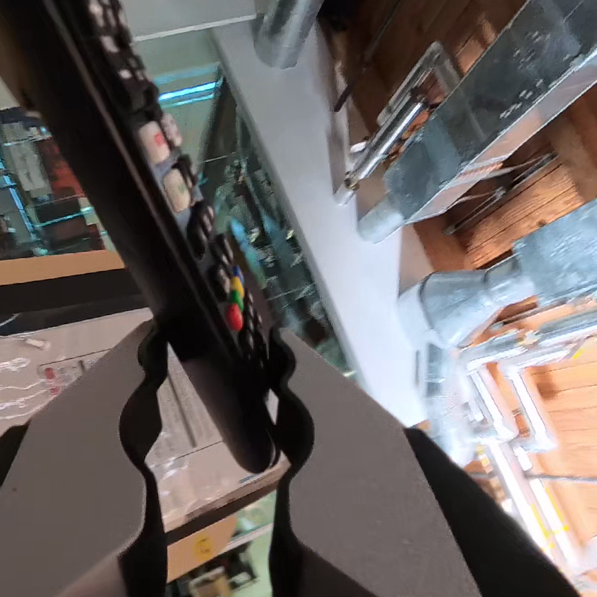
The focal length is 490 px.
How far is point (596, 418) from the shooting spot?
303.9 centimetres

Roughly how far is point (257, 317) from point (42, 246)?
497.9 cm

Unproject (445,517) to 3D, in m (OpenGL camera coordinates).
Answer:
(0.022, -0.034, -0.075)

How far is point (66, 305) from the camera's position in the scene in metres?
0.463

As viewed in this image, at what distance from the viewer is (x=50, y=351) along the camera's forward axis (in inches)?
17.04

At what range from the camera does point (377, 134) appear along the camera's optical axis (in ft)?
9.349

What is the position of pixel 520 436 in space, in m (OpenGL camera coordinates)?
(1.294, -0.857, -3.076)

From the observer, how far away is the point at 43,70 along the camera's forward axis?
0.090 m

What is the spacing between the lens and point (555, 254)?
2.243m

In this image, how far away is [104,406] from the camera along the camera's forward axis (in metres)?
0.092

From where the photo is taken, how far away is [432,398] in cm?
292.2

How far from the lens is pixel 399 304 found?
127.86 inches

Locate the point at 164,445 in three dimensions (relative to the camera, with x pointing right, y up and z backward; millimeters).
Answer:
(-136, -149, -461)
